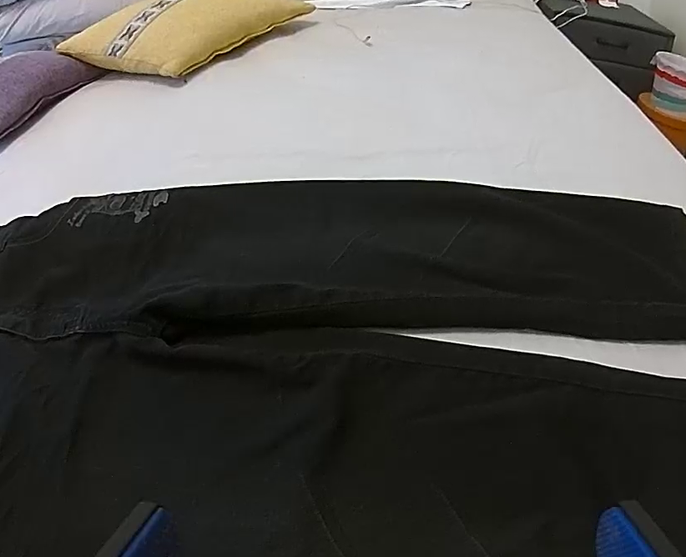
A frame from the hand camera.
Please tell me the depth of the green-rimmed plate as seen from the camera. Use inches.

No green-rimmed plate in view, so I can't say.

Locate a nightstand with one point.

(619, 27)

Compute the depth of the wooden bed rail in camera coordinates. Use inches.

I can't spot any wooden bed rail.

